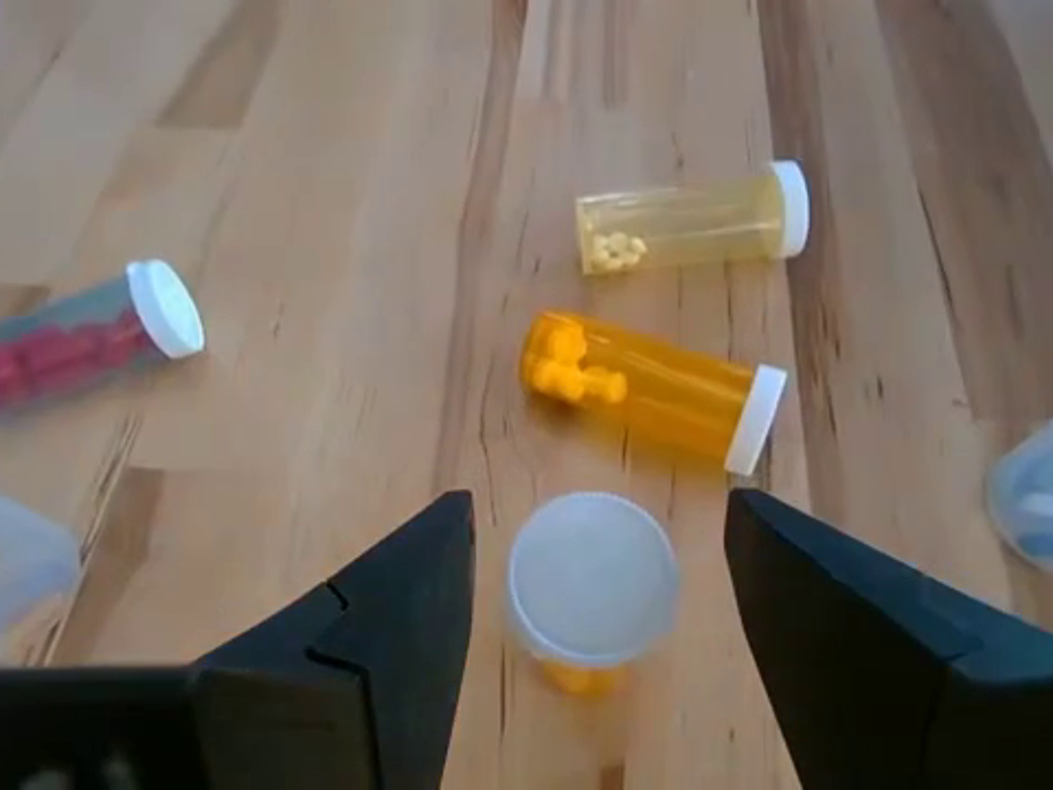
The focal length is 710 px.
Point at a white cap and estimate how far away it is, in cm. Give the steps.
Location: (163, 299)
Opposite edges: (143, 262), (189, 355)
Apparent size = sqrt((189 - 143)**2 + (355 - 262)**2) = 104 px
True size ~ 2.6 cm
Distance from the camera = focal length * true size / apparent size = 710 * 2.6 / 104 = 17.8 cm
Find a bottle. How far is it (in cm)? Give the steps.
Location: (694, 402)
Opposite edges: (524, 343), (768, 425)
Apparent size = sqrt((768 - 524)**2 + (425 - 343)**2) = 257 px
True size ~ 6.3 cm
Distance from the camera = focal length * true size / apparent size = 710 * 6.3 / 257 = 17.4 cm
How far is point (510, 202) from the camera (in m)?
0.223
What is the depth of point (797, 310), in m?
0.200
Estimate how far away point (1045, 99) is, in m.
0.238
